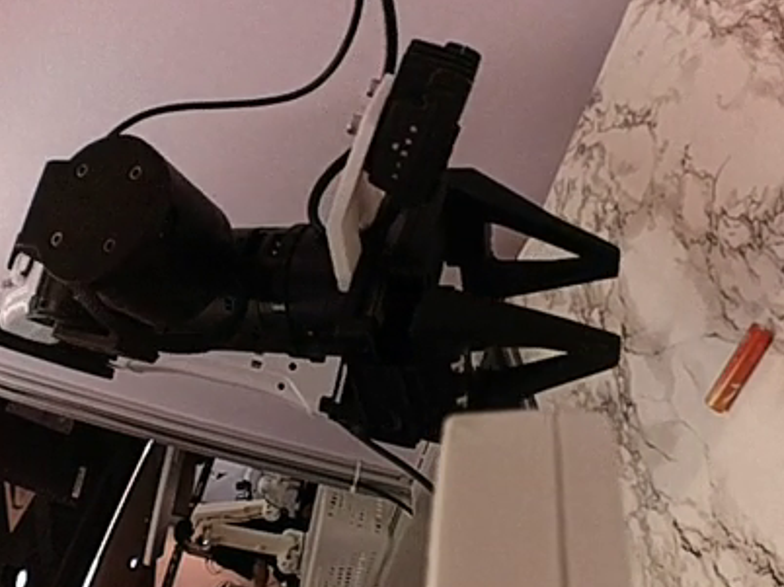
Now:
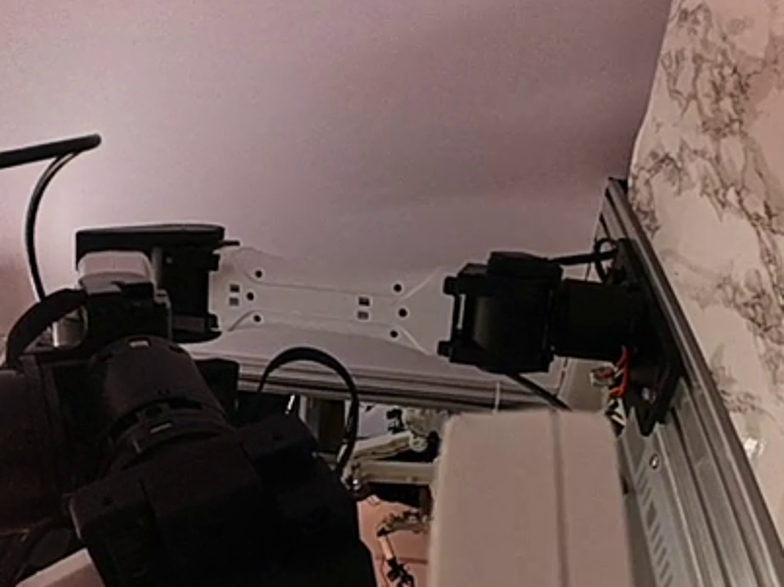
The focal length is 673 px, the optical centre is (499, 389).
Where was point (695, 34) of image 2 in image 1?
[588, 168]
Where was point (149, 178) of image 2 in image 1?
hidden
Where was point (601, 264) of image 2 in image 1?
[471, 363]
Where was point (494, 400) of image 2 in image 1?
[353, 477]
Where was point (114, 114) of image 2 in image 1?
[50, 140]
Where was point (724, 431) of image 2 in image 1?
hidden
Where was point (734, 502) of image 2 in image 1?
hidden
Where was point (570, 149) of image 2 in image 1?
hidden
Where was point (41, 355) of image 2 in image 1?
moved
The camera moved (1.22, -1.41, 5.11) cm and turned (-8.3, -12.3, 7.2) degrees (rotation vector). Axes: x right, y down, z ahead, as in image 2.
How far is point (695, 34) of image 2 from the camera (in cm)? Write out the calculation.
Same point in image 1: (588, 168)
Lens distortion: too large to triangulate
Estimated depth ≈ 43.8 cm
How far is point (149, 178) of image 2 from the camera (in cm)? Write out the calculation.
Same point in image 1: hidden, so can't triangulate
Estimated depth ≈ 63.9 cm
